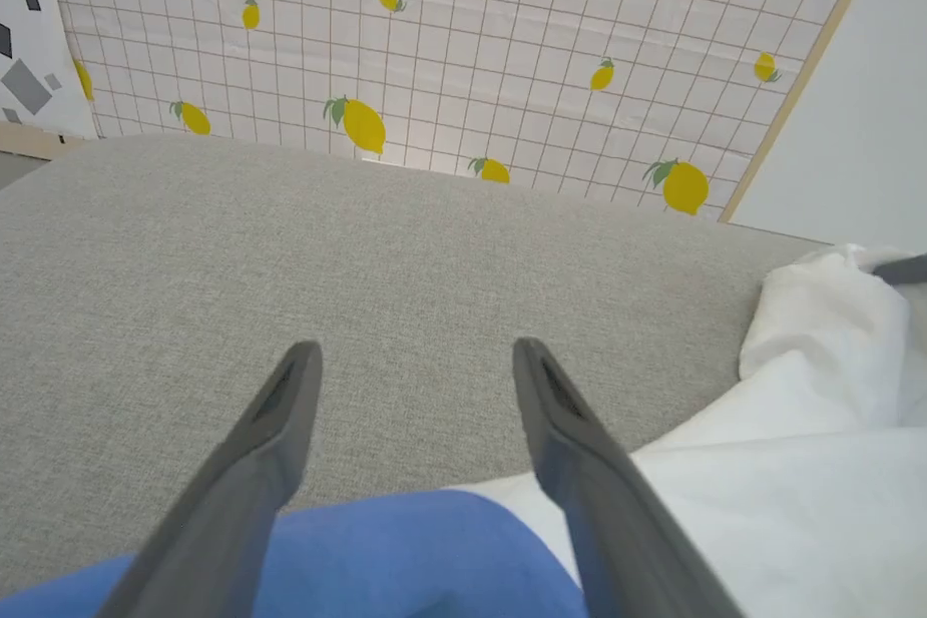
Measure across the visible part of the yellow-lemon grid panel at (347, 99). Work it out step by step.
True size ≈ 123.1 cm
Edge pixels: (94, 99), (784, 99)
Size in pixels = 784 - 94 = 690 px
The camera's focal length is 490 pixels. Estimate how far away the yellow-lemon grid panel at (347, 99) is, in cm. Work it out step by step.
Depth = focal length · true size / size in pixels = 490 · 123.1 / 690 = 87.4 cm
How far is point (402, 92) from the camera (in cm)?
85.0
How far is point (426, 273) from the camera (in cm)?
28.8
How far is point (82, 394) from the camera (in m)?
0.209
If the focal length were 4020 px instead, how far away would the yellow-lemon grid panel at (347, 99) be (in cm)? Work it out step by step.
Depth = focal length · true size / size in pixels = 4020 · 123.1 / 690 = 717.2 cm
